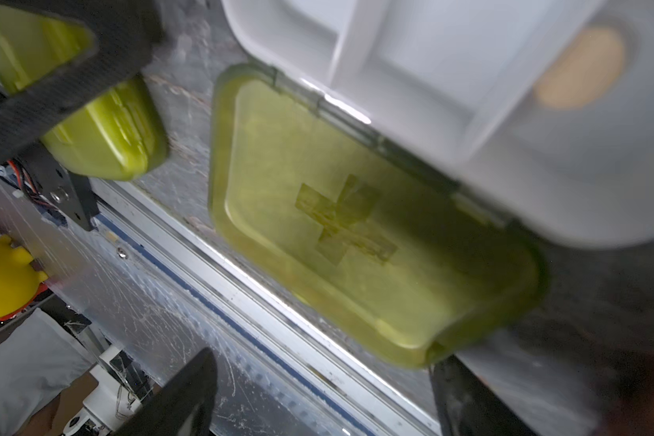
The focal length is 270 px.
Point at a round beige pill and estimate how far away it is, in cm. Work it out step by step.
Pixel: (585, 71)
Edge pixels: (562, 52), (606, 91)
Size in the image = √((606 − 562)² + (91 − 52)²) = 59 px
Physical size ≈ 1.0 cm
Depth = focal length × physical size / size in the image = 270 × 1.0 / 59 = 4.6 cm
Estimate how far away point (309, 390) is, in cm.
18.4
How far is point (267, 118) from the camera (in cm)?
8.5
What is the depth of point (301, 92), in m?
0.075
